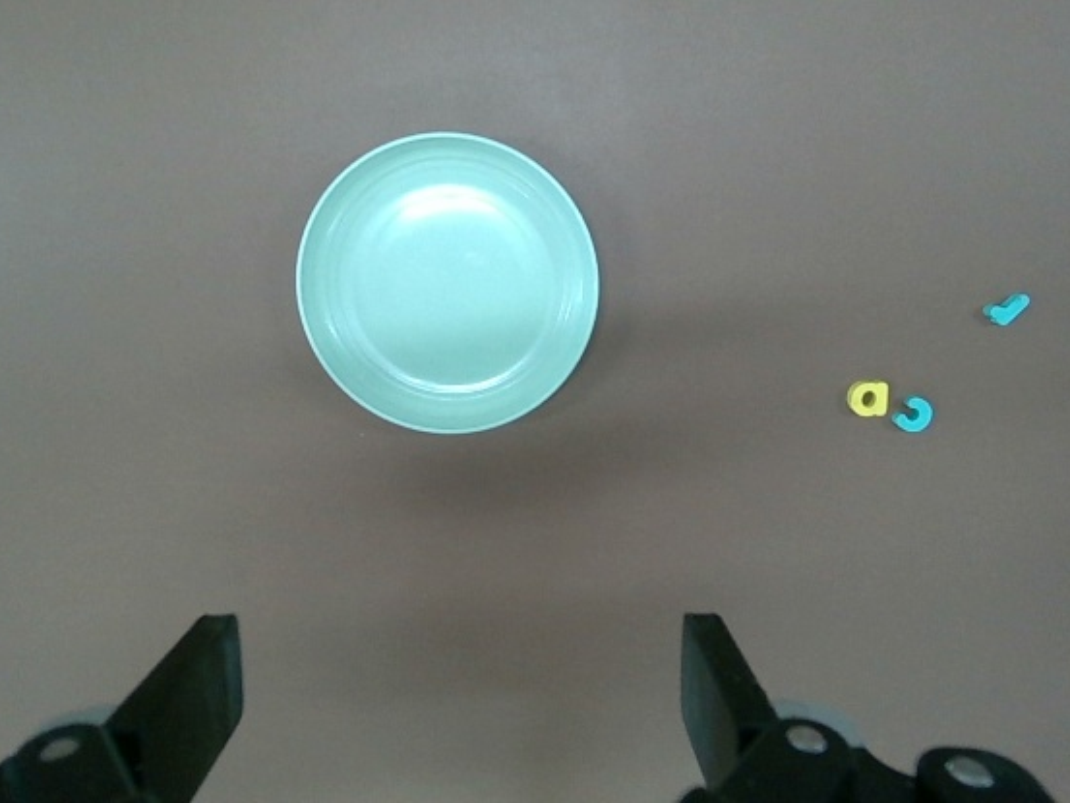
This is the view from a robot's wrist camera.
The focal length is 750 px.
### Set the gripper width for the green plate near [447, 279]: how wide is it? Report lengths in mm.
My estimate is 197 millimeters.

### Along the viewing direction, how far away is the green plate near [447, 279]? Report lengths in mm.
Looks like 508 millimeters.

